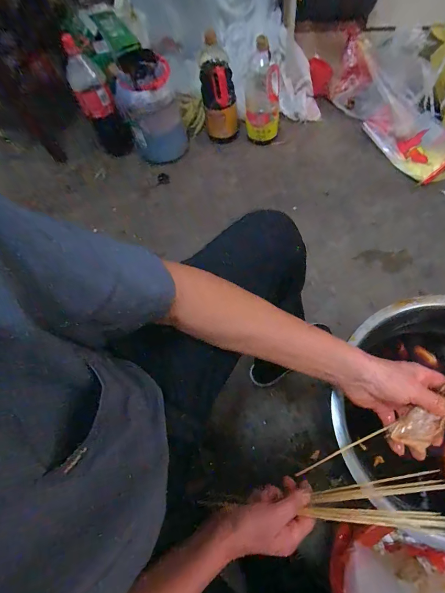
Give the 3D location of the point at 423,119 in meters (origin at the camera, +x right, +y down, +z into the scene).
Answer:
(0.649, -0.558, 0.987)

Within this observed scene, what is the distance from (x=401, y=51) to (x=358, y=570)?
4.597ft

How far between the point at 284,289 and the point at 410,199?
770 mm

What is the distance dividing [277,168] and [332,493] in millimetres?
1060

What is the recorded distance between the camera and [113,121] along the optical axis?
1.044m

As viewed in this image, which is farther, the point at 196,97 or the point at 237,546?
the point at 196,97

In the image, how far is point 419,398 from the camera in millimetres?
325

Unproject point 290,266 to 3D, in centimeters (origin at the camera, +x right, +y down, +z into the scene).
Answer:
(9.8, -3.8, 43.0)

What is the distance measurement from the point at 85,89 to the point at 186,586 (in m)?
1.203

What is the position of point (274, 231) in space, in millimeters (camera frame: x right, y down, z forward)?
(71, -81, 411)

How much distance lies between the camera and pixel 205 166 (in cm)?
119.7

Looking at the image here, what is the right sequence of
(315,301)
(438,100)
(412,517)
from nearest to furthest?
(412,517)
(315,301)
(438,100)

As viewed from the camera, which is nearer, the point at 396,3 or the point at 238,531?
the point at 238,531

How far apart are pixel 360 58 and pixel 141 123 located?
2.466 ft

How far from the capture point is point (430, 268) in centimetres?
89.6

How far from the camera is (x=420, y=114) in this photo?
3.243 ft

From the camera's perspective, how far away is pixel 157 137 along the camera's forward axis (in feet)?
3.838

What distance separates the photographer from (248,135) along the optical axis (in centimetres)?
111.6

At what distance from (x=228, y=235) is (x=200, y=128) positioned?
0.902 meters

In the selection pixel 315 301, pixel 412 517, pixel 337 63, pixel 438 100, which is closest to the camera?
pixel 412 517

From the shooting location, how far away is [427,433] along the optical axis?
1.069 feet

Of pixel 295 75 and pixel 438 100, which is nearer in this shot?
pixel 438 100

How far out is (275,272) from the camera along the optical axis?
0.434 m
